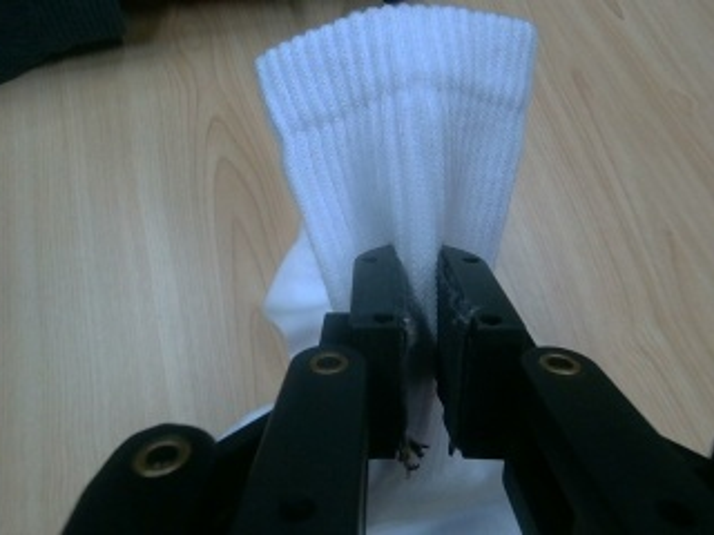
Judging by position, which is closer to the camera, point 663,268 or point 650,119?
point 663,268

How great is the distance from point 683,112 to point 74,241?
357mm

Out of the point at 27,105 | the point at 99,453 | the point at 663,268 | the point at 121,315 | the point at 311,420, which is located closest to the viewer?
the point at 311,420

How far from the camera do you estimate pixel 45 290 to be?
23.6 centimetres

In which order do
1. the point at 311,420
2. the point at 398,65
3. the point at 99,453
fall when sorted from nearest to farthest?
the point at 311,420 < the point at 398,65 < the point at 99,453

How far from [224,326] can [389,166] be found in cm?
14.7

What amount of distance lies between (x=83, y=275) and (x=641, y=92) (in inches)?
13.26

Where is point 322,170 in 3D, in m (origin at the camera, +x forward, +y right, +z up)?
(0.120, -0.008, 0.024)

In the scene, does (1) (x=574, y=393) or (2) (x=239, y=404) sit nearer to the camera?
(1) (x=574, y=393)

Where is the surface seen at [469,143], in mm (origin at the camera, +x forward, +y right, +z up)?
(121, 28, 31)

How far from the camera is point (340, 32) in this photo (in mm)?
103

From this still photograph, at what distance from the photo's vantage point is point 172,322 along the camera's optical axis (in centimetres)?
23.3

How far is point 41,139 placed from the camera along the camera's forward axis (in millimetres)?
267

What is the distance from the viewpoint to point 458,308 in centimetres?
8.4

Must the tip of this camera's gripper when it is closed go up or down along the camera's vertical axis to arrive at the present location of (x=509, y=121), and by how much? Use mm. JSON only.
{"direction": "up", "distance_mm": 44}

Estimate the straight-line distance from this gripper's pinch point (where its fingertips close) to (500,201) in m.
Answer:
0.044

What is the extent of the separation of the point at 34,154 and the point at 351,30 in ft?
0.772

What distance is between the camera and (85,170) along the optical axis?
261 millimetres

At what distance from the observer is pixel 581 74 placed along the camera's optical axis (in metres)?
0.302

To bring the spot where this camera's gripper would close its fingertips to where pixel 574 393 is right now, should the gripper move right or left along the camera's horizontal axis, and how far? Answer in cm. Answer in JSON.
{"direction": "right", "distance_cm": 1.8}

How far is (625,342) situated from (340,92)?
0.666 ft

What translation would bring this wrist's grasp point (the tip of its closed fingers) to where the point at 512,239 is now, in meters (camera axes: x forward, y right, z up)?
(0.144, 0.071, 0.021)

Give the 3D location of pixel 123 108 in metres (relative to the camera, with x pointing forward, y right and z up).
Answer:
(0.276, -0.132, 0.090)

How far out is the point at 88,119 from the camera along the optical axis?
0.894 feet

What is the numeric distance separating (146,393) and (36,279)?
0.265ft

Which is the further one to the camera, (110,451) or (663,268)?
(663,268)

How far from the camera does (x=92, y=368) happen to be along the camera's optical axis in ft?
0.733
